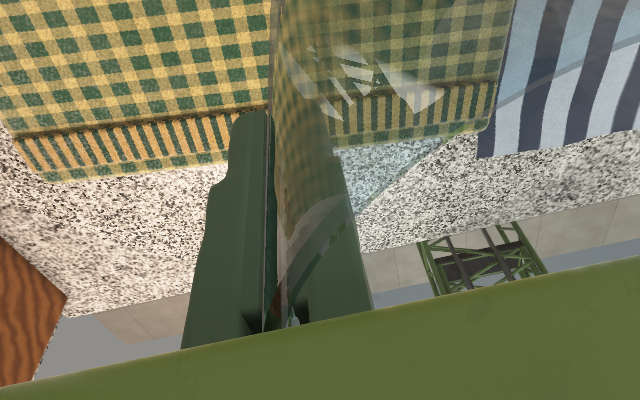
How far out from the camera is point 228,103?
0.584 meters

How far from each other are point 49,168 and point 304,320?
26.74 inches

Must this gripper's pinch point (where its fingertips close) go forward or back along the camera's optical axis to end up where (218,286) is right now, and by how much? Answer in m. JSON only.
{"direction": "back", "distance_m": 0.068}

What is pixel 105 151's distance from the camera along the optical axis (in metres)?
0.605

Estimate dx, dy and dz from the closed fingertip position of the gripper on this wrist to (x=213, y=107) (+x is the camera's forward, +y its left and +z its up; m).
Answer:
(0.444, 0.139, 0.100)

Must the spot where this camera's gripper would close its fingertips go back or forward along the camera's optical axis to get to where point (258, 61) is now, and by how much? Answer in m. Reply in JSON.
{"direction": "forward", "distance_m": 0.405}

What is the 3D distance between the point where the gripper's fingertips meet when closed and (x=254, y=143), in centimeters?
3.8

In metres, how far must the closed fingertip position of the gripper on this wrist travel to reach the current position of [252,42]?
0.431

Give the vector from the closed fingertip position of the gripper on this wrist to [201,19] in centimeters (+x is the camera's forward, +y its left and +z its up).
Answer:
(36.5, 13.3, 19.1)

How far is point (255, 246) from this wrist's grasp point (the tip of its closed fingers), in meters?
0.074

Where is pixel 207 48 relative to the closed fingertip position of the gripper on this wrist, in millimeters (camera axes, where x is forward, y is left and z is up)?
(389, 132, 164)

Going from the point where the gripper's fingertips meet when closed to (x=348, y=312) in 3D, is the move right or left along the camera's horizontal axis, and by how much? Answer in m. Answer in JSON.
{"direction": "right", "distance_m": 0.017}

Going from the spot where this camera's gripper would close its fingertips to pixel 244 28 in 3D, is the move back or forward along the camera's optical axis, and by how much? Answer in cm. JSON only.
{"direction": "forward", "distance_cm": 37.6}

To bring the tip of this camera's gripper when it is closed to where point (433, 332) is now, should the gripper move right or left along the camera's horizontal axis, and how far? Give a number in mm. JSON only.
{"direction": "right", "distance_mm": 25}

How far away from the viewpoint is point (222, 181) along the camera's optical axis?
9.8 centimetres

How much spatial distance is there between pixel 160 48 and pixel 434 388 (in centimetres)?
57.1

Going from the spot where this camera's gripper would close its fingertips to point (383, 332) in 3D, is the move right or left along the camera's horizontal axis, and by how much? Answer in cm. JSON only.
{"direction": "right", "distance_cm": 2.0}

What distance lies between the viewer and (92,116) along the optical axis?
580 mm

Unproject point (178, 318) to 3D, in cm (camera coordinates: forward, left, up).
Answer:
(252.1, 86.6, -72.6)

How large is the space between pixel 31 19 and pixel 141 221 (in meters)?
0.443
